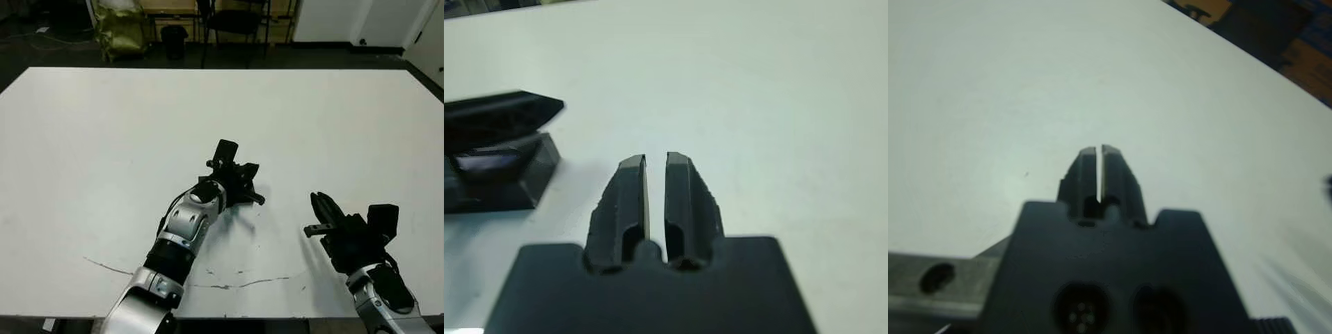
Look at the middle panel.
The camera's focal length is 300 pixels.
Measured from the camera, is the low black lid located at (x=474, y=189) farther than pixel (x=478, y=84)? no
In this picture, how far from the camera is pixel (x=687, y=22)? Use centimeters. Around 35.7cm.
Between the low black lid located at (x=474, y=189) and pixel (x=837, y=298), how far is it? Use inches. Just about 7.7in.
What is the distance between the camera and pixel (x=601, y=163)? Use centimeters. It's about 19.7cm away.
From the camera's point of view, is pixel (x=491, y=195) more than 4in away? yes
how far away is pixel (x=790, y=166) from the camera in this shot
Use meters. Close to 0.174m.
